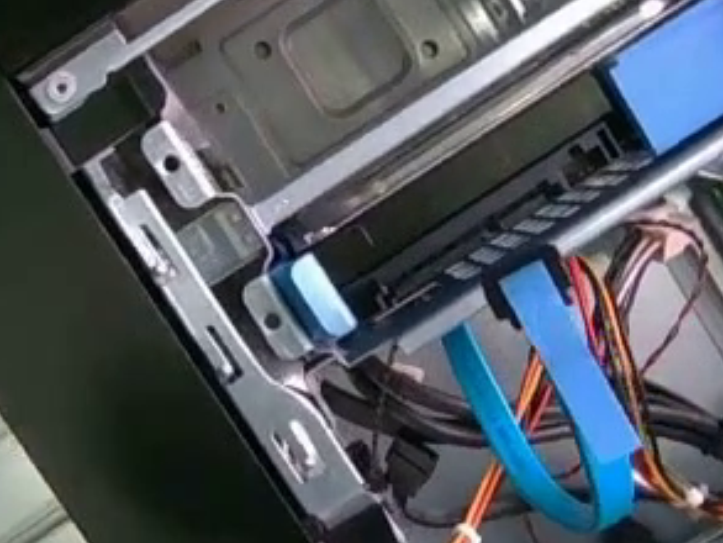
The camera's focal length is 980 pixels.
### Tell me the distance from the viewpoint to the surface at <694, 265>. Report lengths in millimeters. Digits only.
362

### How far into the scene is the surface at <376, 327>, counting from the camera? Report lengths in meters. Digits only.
0.206

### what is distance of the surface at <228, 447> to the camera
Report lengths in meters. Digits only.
0.179

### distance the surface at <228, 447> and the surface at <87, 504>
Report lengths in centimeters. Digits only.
2.9

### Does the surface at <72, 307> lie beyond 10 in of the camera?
no

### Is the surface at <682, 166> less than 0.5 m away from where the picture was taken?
yes

